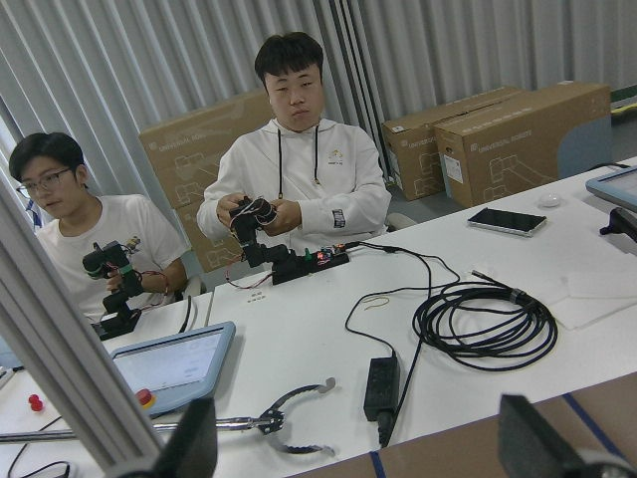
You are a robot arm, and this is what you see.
What's the range from the camera to pixel 399,97? A rough figure will do. Don't use digits. -> Three hundred twenty-eight centimetres.
So how far away from us is pixel 168,299 in this picture? A rough figure will do. Don't use digits. -> One hundred thirty-six centimetres.
Between pixel 319,132 and pixel 78,127, which is at greater depth? -> Pixel 78,127.
For this image, is pixel 55,87 less than 100 centimetres away from the camera? Answer yes or no. -> No.
What's the distance to pixel 527,29 from the camera position? A rough figure will do. Don't use digits. -> Three hundred eighteen centimetres.
If I'm looking through this camera, how far away is pixel 367,44? A rough figure will do. Don't use digits. -> Three hundred nine centimetres.
How far is pixel 55,87 from pixel 367,44? A rough figure will do. Don't use digits. -> Two hundred four centimetres.
